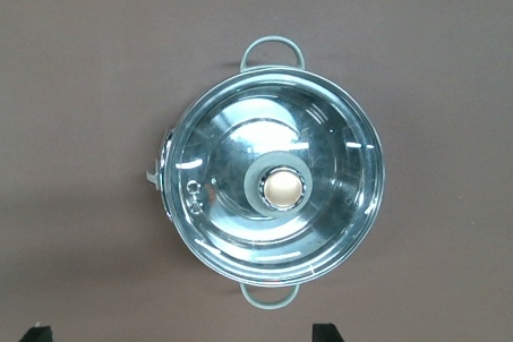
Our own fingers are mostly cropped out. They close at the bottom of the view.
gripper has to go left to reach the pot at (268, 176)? no
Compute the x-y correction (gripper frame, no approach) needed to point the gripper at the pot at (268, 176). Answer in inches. right by 2.7 inches / up by 1.0 inches
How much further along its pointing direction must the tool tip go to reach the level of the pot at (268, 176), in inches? 10.5 inches
